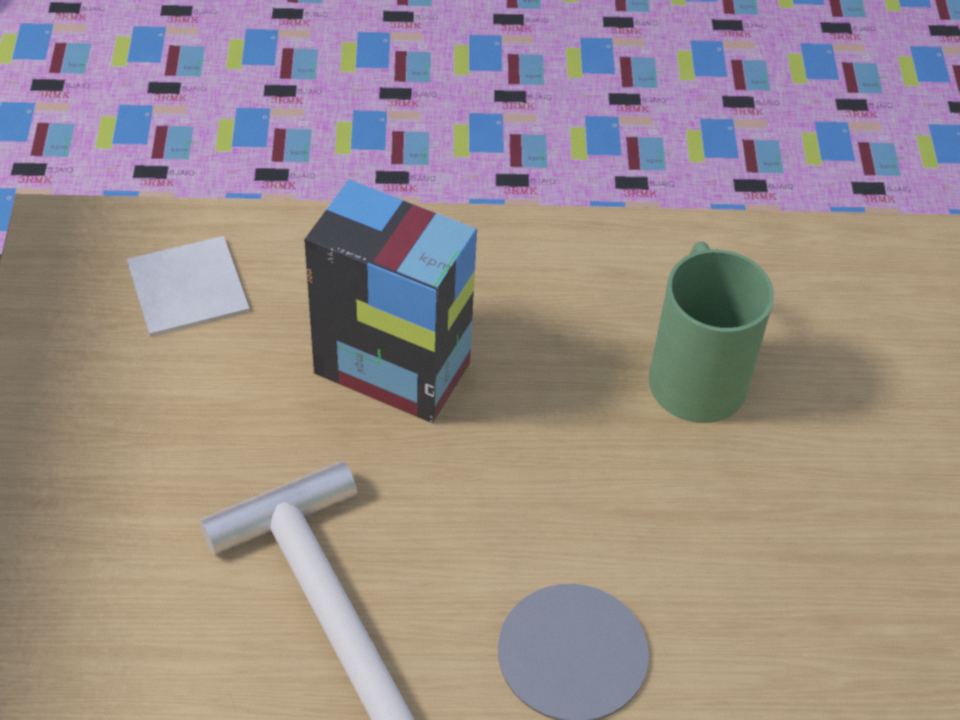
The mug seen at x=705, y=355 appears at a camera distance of one thousand one hundred seventy-six millimetres.
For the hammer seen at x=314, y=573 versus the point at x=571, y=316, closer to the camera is the hammer seen at x=314, y=573.
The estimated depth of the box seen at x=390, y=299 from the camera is one thousand one hundred thirty-seven millimetres.
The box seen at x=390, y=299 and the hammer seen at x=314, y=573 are one hundred ninety-six millimetres apart.
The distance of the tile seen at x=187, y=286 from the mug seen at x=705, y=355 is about four hundred fifteen millimetres.
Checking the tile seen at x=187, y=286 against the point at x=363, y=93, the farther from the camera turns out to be the point at x=363, y=93.
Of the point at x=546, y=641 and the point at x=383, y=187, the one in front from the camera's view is the point at x=546, y=641.
